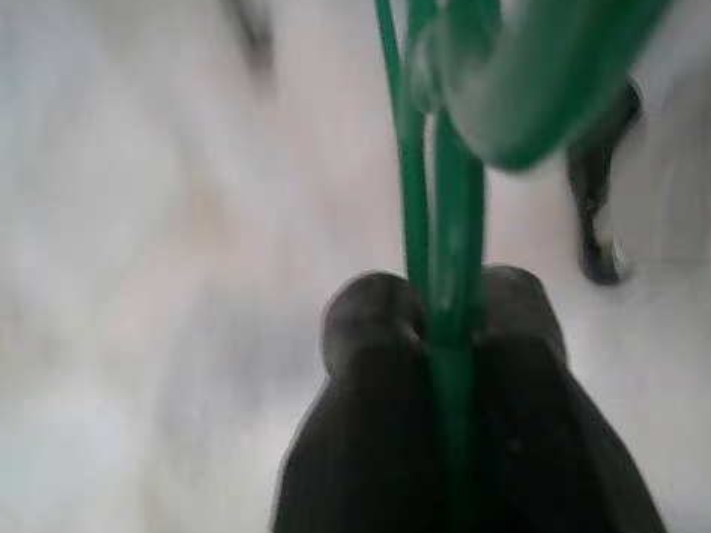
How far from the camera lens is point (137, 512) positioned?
0.694 m

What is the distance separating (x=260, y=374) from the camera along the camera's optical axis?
2.168 feet

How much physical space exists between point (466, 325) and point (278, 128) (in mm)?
564

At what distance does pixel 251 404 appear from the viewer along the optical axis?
2.180 feet

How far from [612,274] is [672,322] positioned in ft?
0.245

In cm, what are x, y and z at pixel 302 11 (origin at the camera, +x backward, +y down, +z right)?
(-59.1, -24.7, -5.1)

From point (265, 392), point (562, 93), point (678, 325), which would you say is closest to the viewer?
point (562, 93)

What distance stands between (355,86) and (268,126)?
9.8cm

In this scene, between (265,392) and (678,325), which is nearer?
(678,325)

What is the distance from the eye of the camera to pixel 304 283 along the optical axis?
64.4 cm

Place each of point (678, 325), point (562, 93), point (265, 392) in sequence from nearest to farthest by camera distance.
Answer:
point (562, 93) → point (678, 325) → point (265, 392)

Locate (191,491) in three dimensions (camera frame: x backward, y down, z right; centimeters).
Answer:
(-67.9, 25.5, -18.4)

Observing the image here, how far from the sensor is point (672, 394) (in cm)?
57.6

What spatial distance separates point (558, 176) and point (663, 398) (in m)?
0.245

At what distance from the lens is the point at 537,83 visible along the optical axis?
7.4cm

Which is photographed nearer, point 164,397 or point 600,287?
point 600,287

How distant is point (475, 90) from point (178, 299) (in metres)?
0.627

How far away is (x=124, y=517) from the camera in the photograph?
0.698 metres

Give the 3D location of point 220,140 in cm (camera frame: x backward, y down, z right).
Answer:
(-63.3, -13.0, -14.0)

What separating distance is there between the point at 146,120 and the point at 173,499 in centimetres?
42.0

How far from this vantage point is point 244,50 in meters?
0.609

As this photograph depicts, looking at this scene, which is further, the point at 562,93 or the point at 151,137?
the point at 151,137

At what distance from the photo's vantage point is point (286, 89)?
607 millimetres
